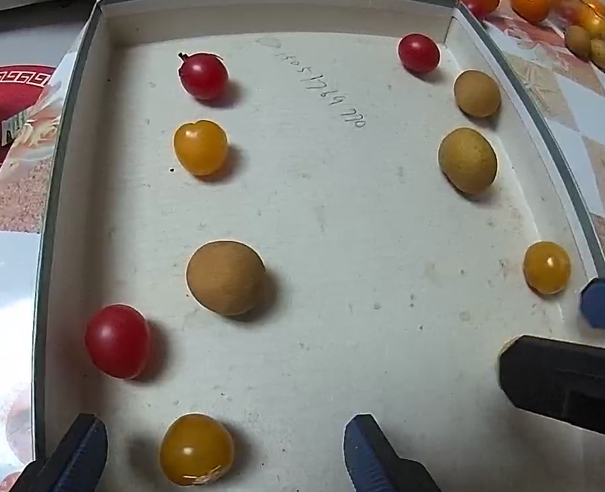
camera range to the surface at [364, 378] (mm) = 138
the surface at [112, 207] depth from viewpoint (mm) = 156
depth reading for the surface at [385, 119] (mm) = 194
